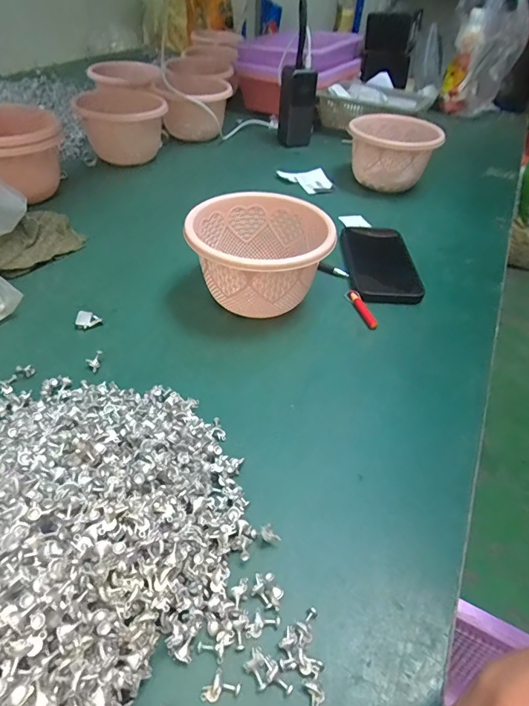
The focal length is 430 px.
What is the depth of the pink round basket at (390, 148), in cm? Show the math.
Edges: (349, 134), (445, 134)
Physical size ≈ 15.8 cm
Size in pixels = 445 - 349 = 96 px
Distance = focal length × physical size / size in pixels = 430 × 15.8 / 96 = 70.8 cm
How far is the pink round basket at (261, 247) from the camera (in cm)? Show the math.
Edges: (183, 236), (337, 236)
Physical size ≈ 16.3 cm
Size in pixels = 337 - 183 = 154 px
Distance = focal length × physical size / size in pixels = 430 × 16.3 / 154 = 45.5 cm
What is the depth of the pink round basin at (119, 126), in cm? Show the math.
Edges: (72, 109), (167, 109)
Physical size ≈ 16.3 cm
Size in pixels = 167 - 72 = 95 px
Distance = focal length × physical size / size in pixels = 430 × 16.3 / 95 = 73.8 cm
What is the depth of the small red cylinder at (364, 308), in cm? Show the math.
Edges: (349, 290), (375, 329)
Physical size ≈ 5.2 cm
Size in pixels = √((375 - 349)² + (329 - 290)²) = 47 px
Distance = focal length × physical size / size in pixels = 430 × 5.2 / 47 = 47.6 cm
